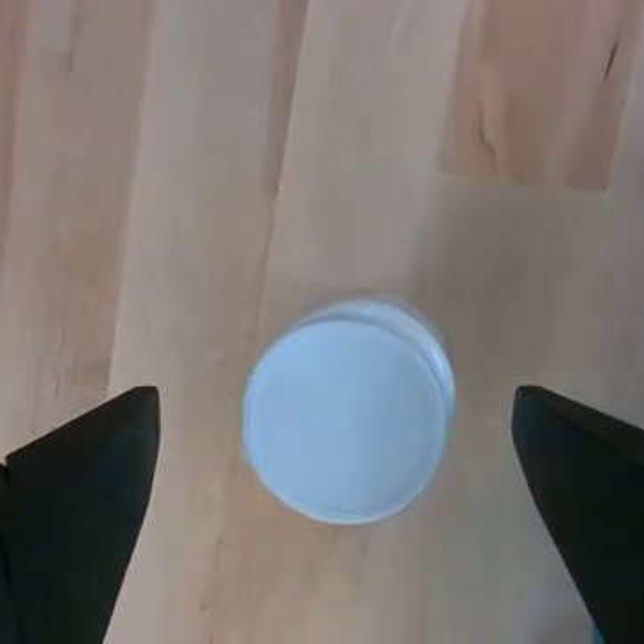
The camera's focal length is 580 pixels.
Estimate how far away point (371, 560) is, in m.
0.17
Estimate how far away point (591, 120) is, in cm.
15.1
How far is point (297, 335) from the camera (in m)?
0.10
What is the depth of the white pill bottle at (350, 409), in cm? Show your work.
Real span ≈ 3.5 cm
Edge pixels: (253, 368), (444, 450)
Apparent span = √((444 − 253)² + (450 − 368)²) = 208 px
Distance from the camera = focal length × real span ÷ apparent span = 580 × 3.5 ÷ 208 = 9.8 cm
